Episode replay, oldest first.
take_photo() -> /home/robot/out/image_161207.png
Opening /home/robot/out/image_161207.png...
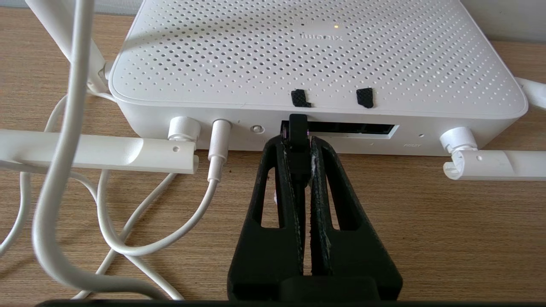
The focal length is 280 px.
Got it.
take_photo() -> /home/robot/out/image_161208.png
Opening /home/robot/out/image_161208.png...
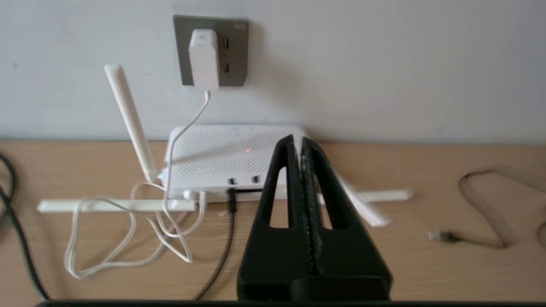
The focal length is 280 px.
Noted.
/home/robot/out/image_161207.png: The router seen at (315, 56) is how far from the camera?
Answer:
13.8 cm
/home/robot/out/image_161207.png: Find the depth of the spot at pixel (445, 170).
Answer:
13.4 cm
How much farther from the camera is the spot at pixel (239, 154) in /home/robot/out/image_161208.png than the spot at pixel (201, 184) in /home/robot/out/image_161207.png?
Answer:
24.1 cm
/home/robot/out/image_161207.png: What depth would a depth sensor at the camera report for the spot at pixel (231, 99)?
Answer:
12.1 cm
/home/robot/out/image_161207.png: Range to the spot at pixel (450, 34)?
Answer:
15.7 cm
